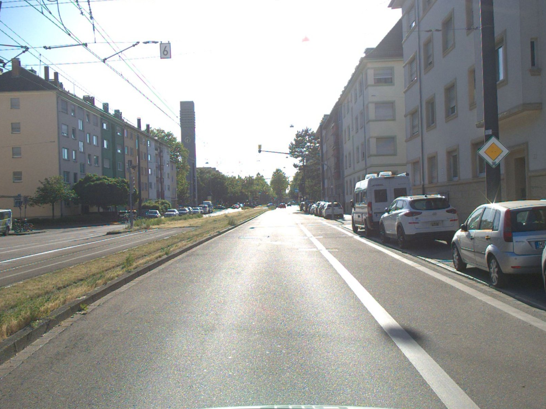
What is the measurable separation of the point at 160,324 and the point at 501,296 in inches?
225

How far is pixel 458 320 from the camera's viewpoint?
23.7ft

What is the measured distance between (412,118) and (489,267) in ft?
87.2

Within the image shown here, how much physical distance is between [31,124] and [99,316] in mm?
65710

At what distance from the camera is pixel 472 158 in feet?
79.7

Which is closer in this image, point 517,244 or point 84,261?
point 517,244

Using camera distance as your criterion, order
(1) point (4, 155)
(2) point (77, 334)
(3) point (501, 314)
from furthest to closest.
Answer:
(1) point (4, 155) → (3) point (501, 314) → (2) point (77, 334)

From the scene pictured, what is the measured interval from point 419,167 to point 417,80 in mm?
5016

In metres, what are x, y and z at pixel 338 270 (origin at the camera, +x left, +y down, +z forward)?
(-1.50, 1.45, 12.64)

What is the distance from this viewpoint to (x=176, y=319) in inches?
284

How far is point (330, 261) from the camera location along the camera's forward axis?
14.8 metres

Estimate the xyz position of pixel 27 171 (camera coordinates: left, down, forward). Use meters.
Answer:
(29.54, -3.82, 66.46)

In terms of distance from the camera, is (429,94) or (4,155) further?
(4,155)

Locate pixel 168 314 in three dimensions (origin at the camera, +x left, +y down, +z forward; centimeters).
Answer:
(144, 144, 761)

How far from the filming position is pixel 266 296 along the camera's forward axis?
9121 millimetres

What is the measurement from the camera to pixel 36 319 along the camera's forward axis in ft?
21.7

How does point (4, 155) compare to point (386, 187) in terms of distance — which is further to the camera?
point (4, 155)

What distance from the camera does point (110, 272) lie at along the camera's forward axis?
38.0 ft

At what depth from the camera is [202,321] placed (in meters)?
7.13

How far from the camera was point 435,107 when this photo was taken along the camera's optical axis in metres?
29.6

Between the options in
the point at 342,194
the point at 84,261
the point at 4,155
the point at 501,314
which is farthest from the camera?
the point at 342,194

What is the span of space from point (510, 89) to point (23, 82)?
63598 millimetres

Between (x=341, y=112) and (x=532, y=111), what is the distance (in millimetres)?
55687
